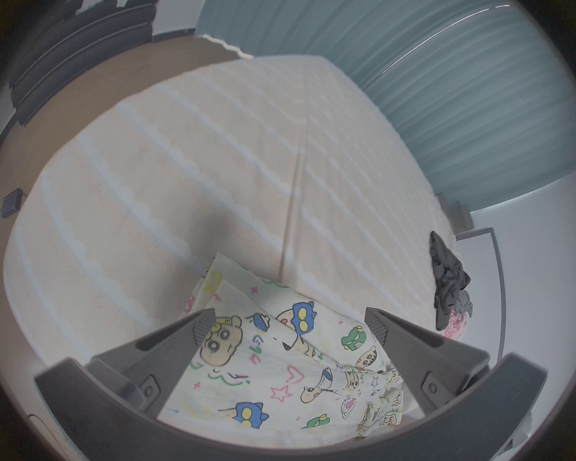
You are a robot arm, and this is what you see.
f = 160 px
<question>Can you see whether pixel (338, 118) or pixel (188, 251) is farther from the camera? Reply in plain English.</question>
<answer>Pixel (338, 118).</answer>
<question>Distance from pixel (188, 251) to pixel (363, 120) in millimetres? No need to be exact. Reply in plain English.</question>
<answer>About 715 mm.</answer>
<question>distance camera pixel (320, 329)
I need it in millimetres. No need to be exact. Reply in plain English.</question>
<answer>About 185 mm from the camera.</answer>
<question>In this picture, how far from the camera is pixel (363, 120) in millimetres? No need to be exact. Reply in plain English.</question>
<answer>It's about 521 mm away.</answer>
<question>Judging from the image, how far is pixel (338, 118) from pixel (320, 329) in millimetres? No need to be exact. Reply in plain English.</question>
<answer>Somewhere around 523 mm.</answer>
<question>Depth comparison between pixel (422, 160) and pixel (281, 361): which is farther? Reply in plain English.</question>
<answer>Pixel (422, 160) sits farther back.</answer>
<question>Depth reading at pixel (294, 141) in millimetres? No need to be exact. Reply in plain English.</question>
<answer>Estimated at 272 mm.</answer>
